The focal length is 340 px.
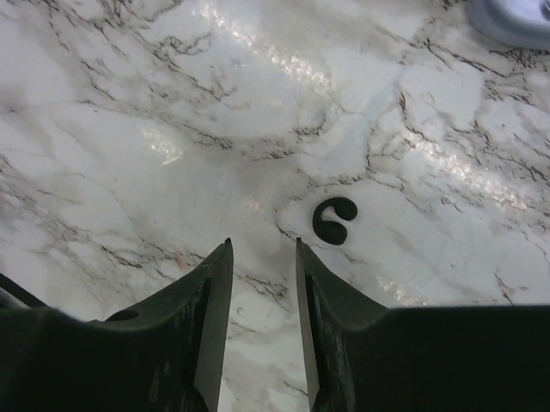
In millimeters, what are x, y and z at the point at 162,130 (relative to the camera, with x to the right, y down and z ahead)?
(-68, -46, 199)

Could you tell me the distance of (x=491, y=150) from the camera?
173 millimetres

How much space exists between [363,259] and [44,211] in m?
0.21

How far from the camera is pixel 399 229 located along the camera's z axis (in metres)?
0.19

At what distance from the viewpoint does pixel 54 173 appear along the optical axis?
0.22m

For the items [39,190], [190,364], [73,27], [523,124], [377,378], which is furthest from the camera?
[39,190]

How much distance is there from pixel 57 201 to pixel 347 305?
216 mm

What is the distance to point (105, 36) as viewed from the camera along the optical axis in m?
0.19

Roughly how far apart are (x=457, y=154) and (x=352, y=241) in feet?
0.24

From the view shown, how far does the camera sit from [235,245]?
207 mm

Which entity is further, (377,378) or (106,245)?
(106,245)

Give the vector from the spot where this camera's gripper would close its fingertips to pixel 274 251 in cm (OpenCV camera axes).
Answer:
(0.4, 0.6, 5.5)

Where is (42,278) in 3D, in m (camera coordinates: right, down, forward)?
(-0.166, 0.050, 0.236)

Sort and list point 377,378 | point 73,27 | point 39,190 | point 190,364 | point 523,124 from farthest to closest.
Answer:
point 39,190
point 73,27
point 523,124
point 190,364
point 377,378

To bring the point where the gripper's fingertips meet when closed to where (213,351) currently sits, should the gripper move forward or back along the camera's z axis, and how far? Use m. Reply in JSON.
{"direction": "back", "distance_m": 0.045}

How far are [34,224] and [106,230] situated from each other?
0.177ft

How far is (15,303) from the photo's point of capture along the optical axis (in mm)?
249

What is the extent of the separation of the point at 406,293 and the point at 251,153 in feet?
0.40

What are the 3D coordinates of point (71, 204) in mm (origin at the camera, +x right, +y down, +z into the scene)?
(-135, -2, 219)

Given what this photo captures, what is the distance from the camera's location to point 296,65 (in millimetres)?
180

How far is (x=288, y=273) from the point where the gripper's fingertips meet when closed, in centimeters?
6.2

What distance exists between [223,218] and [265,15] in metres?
0.12

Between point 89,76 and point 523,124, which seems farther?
point 89,76

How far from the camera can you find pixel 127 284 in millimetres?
226

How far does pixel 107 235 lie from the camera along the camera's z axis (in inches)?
8.66

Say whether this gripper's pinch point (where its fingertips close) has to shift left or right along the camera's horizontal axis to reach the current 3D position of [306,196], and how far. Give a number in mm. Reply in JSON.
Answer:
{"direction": "right", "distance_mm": 23}

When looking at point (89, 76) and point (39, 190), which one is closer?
point (89, 76)
